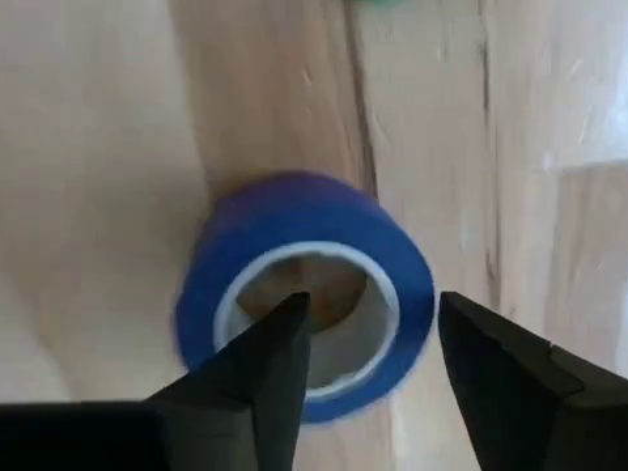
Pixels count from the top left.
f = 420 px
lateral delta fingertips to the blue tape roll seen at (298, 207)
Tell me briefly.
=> Close to 19 mm to the left.
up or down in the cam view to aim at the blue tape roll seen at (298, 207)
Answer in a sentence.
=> Shift up.
